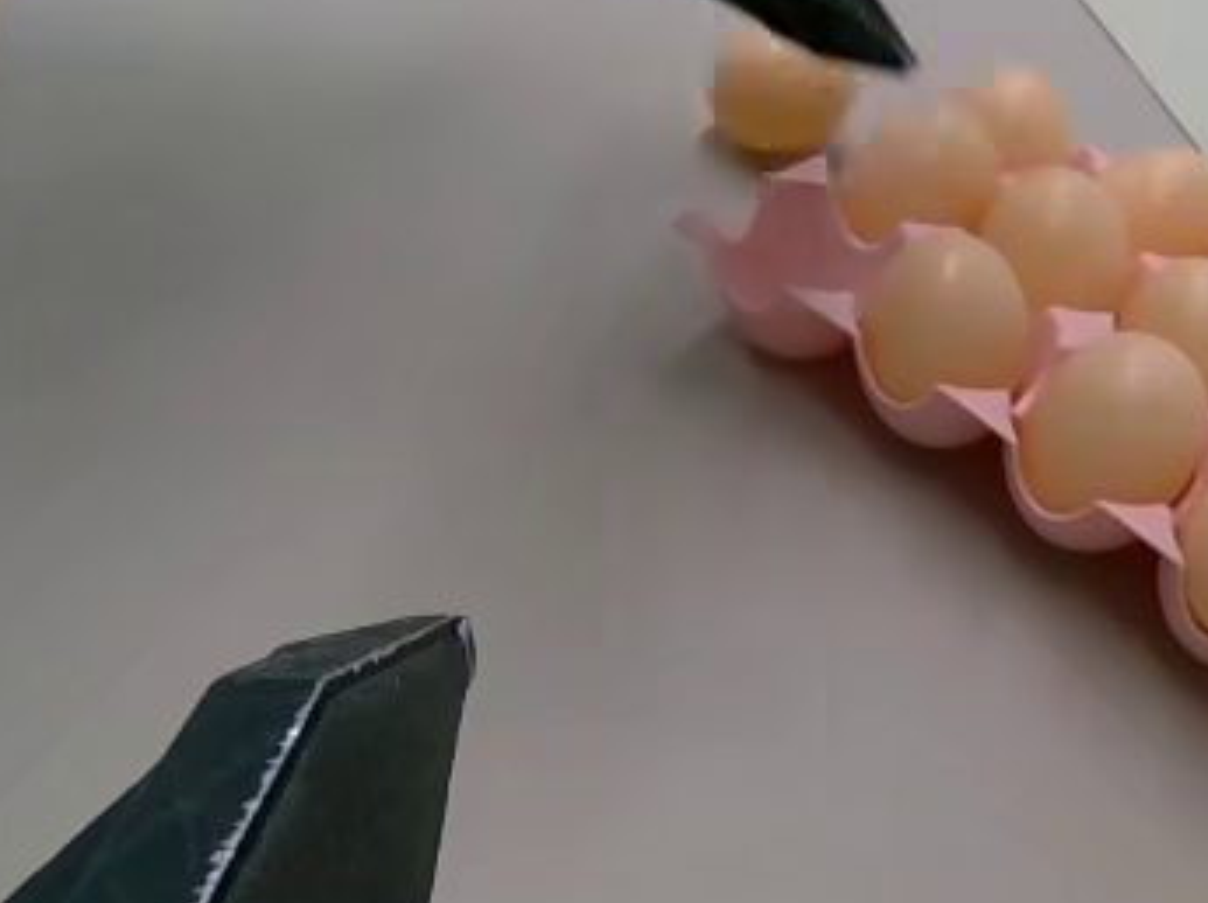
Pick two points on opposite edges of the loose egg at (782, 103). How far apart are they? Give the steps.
Actual size ~ 3.7 cm
Opposite edges: (714, 78), (836, 123)
Apparent size = sqrt((836 - 714)**2 + (123 - 78)**2) = 130 px
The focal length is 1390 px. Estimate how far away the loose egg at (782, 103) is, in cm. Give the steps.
Depth = focal length * actual size / apparent size = 1390 * 3.7 / 130 = 39.6 cm
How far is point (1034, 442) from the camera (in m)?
0.301
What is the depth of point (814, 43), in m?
0.285
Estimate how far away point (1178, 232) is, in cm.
35.5
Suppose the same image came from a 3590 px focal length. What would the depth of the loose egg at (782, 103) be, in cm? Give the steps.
Depth = focal length * actual size / apparent size = 3590 * 3.7 / 130 = 102.2 cm
